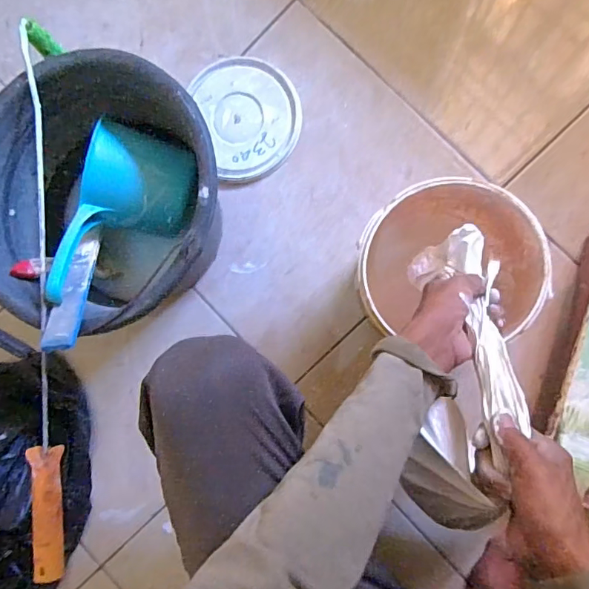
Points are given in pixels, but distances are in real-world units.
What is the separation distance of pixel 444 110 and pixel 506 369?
1.380 feet

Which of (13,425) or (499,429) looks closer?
(499,429)

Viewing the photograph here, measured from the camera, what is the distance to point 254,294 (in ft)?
2.317

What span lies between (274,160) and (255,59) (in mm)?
153

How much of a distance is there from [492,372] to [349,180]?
1.202 feet

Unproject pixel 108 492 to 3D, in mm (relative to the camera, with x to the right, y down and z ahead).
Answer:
(-286, 305, 715)

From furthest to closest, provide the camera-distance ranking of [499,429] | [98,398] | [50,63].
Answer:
[98,398], [50,63], [499,429]

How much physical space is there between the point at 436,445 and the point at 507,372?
0.094 m

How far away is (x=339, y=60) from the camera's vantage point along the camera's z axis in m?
0.715

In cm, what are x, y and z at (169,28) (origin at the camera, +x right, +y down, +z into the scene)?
(-19.0, -40.0, 74.2)

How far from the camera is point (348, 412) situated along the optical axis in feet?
1.230

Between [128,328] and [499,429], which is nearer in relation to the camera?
[499,429]

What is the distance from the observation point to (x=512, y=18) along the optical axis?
2.253 ft

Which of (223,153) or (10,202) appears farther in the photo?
(223,153)

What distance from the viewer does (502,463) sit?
1.300 feet

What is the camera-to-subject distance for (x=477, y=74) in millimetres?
698

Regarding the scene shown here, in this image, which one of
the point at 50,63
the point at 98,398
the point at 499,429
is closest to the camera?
the point at 499,429

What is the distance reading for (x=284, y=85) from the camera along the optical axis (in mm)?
710

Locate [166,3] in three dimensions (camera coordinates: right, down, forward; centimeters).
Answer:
(-19.6, -44.2, 75.1)

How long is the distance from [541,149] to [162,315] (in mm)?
578

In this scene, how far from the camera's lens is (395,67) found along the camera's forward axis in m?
0.709

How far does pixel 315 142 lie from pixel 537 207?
316 millimetres

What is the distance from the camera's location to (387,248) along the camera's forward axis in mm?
641
